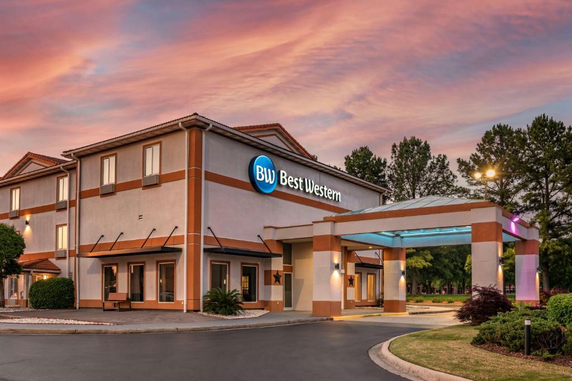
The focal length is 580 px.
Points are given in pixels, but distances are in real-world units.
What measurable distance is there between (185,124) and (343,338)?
14.8 m

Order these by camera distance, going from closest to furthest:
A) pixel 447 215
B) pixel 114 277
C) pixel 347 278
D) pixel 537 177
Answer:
pixel 447 215 < pixel 114 277 < pixel 347 278 < pixel 537 177

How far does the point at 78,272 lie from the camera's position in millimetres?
34094

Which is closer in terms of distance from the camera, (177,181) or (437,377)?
(437,377)

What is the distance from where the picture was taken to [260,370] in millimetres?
11625

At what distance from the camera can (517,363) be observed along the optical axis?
11.3 meters

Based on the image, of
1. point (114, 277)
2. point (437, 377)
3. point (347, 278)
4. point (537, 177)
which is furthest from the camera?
point (537, 177)

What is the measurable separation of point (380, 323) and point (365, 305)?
57.7ft

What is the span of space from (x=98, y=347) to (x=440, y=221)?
16864 millimetres

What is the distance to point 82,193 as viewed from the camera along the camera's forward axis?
34.6 m

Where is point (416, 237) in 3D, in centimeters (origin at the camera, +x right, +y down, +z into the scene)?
(814, 292, 3591)

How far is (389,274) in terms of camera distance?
35.6 m

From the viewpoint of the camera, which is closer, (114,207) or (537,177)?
(114,207)

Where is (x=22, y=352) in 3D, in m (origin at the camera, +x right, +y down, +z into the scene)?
(-6.37, 3.92, 13.97)

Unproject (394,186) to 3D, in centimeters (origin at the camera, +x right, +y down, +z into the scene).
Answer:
(1400, -51, 7481)

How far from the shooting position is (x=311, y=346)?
1609cm

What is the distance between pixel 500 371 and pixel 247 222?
72.3ft

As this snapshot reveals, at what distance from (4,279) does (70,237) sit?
8.15 metres

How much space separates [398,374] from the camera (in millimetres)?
11453

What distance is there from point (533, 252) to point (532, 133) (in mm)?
26657

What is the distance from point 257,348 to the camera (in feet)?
50.5

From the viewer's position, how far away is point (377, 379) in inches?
424

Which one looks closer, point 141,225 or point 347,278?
point 141,225
